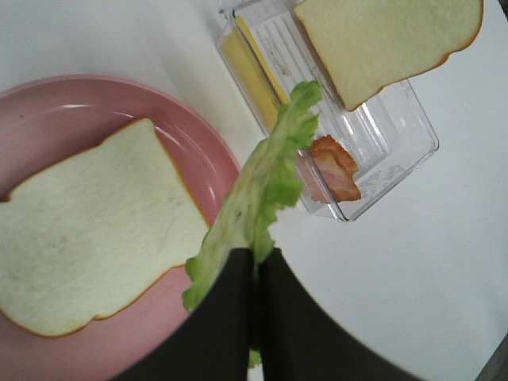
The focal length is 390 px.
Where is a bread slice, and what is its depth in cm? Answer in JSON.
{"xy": [103, 221], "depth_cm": 24.6}
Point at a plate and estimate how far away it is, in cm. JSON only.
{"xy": [55, 117], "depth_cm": 25.9}
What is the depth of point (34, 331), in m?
0.230
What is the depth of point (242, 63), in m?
0.308
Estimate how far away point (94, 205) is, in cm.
24.5
